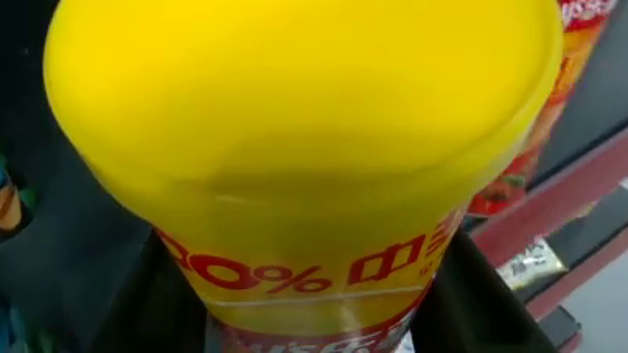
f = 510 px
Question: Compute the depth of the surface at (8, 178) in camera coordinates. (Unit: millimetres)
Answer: 364 mm

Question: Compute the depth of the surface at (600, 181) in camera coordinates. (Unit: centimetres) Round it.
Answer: 41 cm

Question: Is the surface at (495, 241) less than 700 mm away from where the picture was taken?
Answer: yes

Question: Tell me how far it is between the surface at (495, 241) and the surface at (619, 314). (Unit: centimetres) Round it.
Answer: 118 cm

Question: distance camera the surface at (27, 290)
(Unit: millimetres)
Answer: 348 mm

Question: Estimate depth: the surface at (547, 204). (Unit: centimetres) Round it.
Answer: 38 cm

